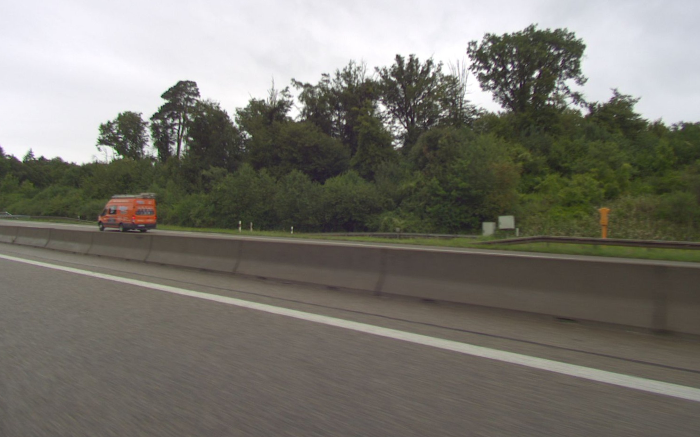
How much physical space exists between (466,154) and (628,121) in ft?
149

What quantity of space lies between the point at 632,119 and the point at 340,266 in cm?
8310

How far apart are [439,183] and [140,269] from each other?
37708mm

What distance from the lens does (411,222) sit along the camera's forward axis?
45490 mm

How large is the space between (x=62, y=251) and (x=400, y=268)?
47.0 feet

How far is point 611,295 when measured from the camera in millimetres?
6200

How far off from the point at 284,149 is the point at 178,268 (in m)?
65.2

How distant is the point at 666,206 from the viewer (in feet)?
144

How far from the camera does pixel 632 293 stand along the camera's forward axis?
6127mm

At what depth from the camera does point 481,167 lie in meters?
43.4

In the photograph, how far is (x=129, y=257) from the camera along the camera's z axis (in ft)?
44.8

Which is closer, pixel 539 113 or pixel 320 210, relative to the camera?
pixel 320 210

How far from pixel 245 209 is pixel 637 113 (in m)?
63.9

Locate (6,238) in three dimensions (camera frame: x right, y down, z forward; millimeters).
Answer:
(-16248, 918, 21283)

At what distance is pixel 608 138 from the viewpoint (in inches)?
2394

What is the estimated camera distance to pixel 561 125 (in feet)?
219

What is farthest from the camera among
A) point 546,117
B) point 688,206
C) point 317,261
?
point 546,117

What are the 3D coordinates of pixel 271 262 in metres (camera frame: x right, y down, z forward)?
(-1.69, 0.92, 10.08)

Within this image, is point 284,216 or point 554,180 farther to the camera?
point 284,216

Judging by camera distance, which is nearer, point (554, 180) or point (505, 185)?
point (505, 185)

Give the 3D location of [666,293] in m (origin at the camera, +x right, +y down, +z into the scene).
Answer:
(3.75, 0.86, 5.88)

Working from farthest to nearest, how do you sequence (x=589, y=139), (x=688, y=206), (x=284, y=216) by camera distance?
(x=589, y=139) > (x=284, y=216) > (x=688, y=206)

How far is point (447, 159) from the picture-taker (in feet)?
157
